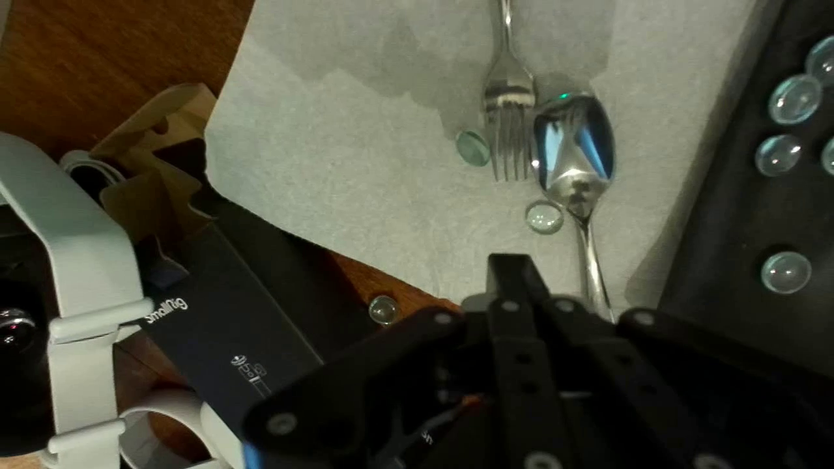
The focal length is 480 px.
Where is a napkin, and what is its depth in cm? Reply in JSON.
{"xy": [352, 93], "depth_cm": 25.2}
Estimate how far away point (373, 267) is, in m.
0.292
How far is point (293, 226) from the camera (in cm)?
28.2
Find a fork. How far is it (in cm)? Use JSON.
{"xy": [508, 93], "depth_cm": 23.2}
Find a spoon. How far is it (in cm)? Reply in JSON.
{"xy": [571, 126], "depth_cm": 21.1}
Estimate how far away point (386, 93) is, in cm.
24.8
